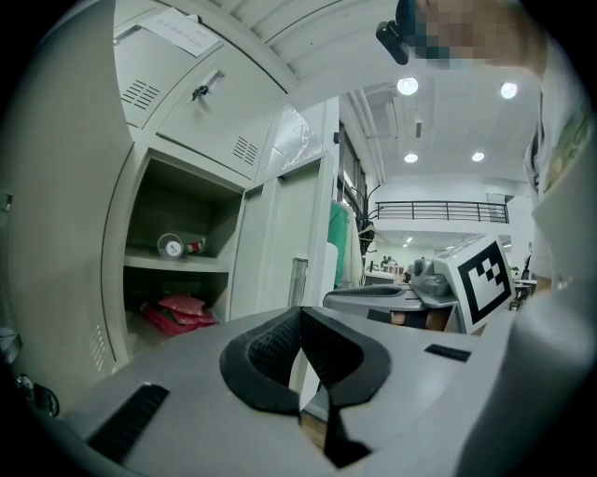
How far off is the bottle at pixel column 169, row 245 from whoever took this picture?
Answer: That's 220 mm.
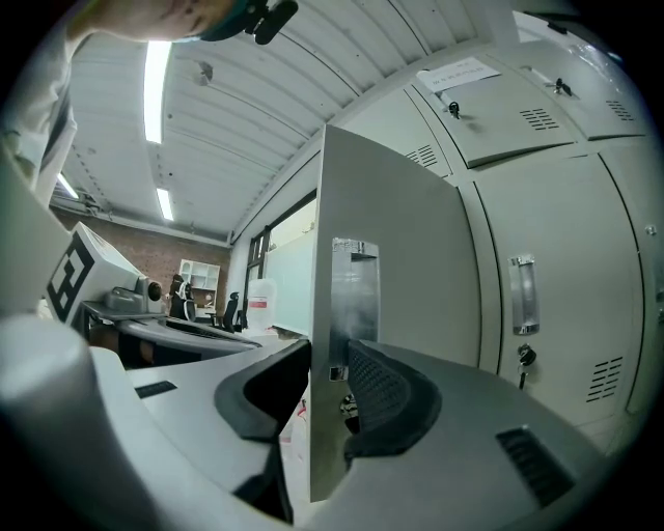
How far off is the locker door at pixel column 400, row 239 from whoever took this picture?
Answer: That's 128 mm.
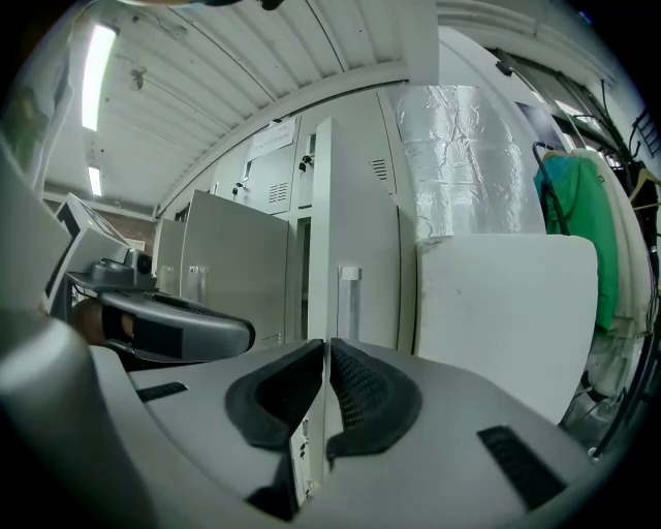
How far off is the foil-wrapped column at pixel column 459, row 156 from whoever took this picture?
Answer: That's 316 mm.
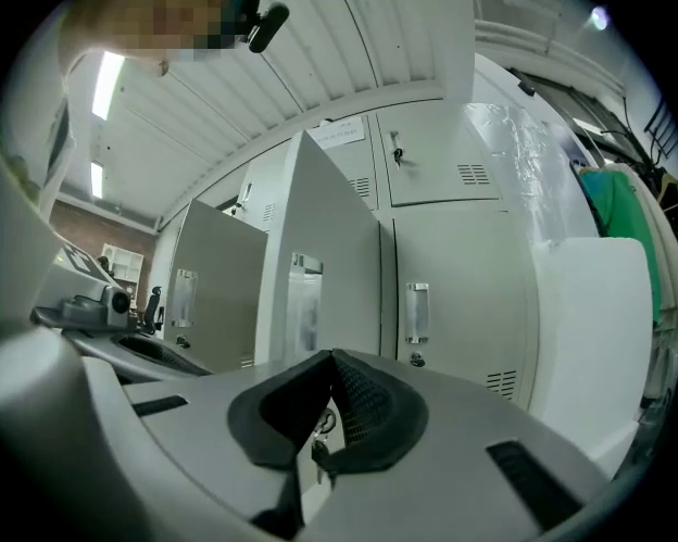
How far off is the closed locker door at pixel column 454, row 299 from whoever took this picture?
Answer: That's 262 mm.
